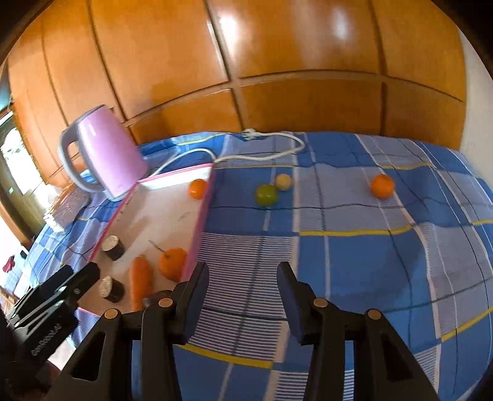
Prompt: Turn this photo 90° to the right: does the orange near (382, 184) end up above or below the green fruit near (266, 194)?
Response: below

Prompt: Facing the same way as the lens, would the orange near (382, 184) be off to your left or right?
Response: right

